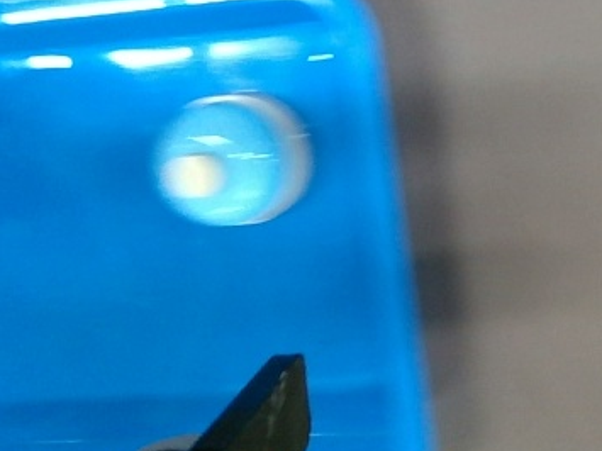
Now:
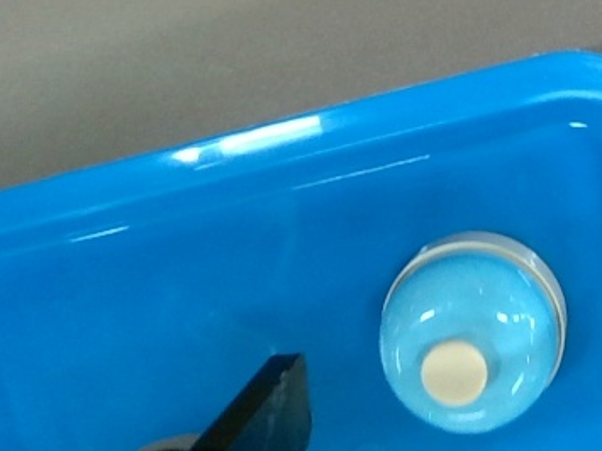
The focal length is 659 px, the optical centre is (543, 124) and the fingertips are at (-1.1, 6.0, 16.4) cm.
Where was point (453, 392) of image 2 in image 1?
[190, 187]
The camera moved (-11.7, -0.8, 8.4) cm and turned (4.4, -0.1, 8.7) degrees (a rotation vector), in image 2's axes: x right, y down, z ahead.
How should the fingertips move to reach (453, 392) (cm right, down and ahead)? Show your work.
Match in image 1: (190, 187)
Lens distortion: small
With the camera's turn undone = (190, 187) rotated by (-4.4, 0.1, -8.7) degrees = (204, 292)
Disparity in x = 204 - 453 = -249 px
Pixels from centre = 204 - 543 = -339 px
Depth = (focal length * move right - pixels from centre * move ahead) / disparity = (659 * (-11.7) - (-339) * 8.4) / (-249) = (-7710.3 - (-2847.6)) / (-249) = -4862.7 / (-249) = 19.5 cm
Right of the camera = (x - centre x) * depth / focal length = (453 - 543) * 19.5 / 659 = -2.7 cm
Down from the camera = (y - centre y) * depth / focal length = (392 - 124) * 19.5 / 659 = 7.9 cm
From the fingertips = (right, down, depth) - fingertips = (-2.7, 7.9, 19.5) - (-1.1, 6.0, 16.4) = (-1.6, 1.9, 3.1) cm
Between the fingers? no
